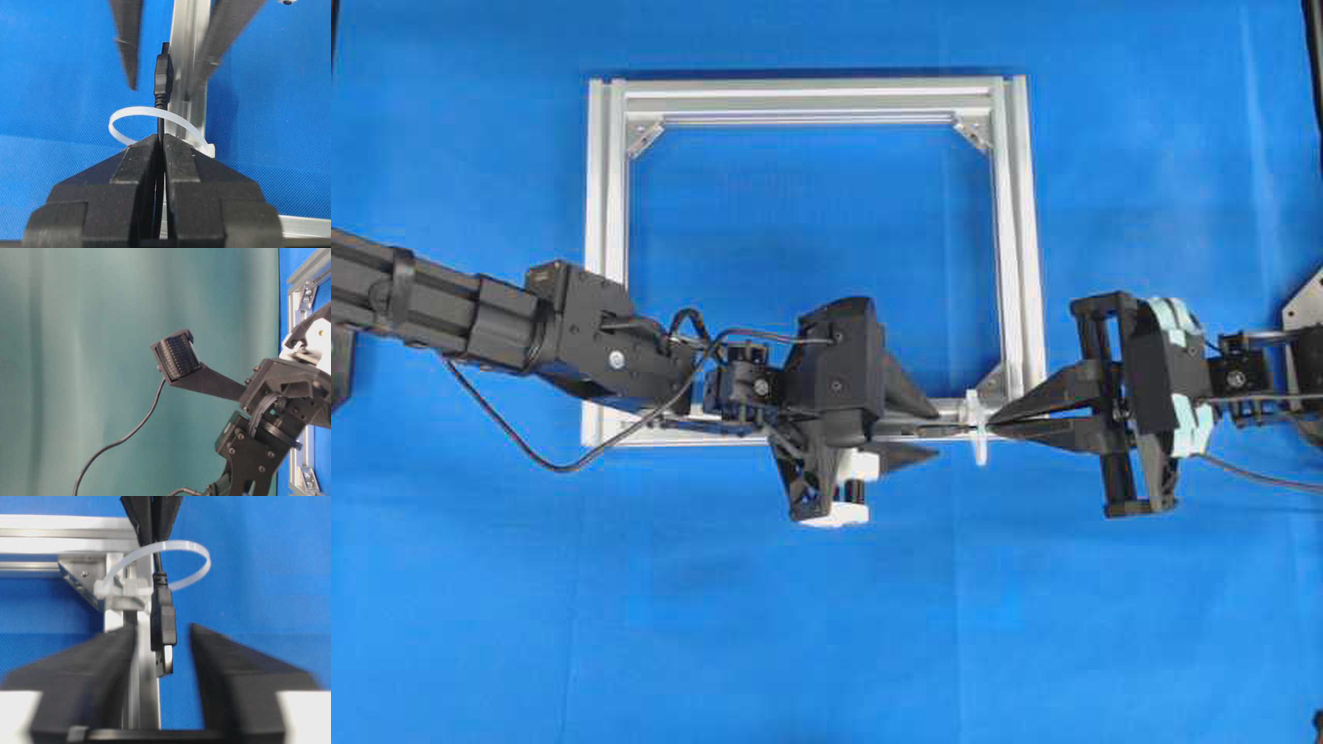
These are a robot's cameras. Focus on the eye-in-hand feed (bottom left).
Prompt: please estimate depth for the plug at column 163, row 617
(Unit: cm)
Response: 16.4 centimetres

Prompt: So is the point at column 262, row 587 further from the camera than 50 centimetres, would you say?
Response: no

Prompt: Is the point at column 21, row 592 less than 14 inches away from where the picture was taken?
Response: yes

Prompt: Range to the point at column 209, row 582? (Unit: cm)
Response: 24.2 centimetres

